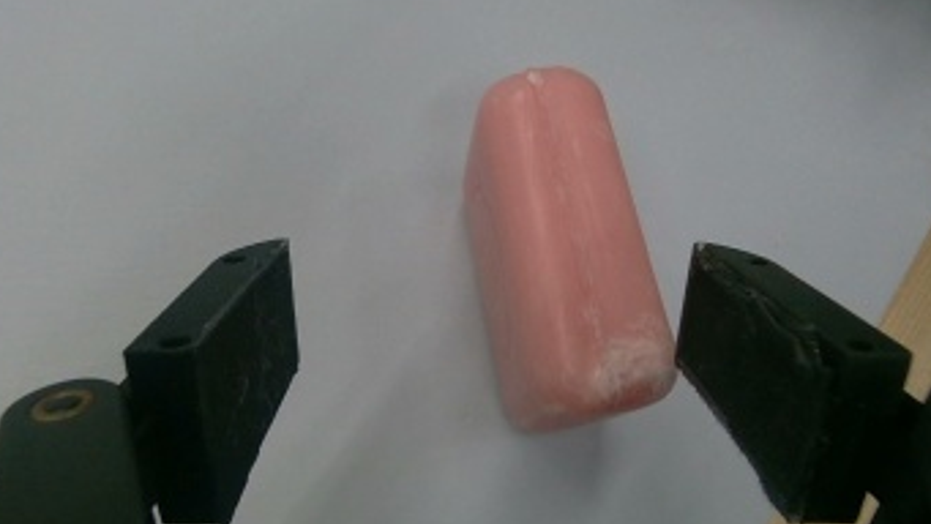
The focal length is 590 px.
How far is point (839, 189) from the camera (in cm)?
19.3
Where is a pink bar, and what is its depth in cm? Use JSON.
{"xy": [577, 320], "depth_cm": 11.6}
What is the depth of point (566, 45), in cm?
20.2
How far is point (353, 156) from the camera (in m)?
0.18
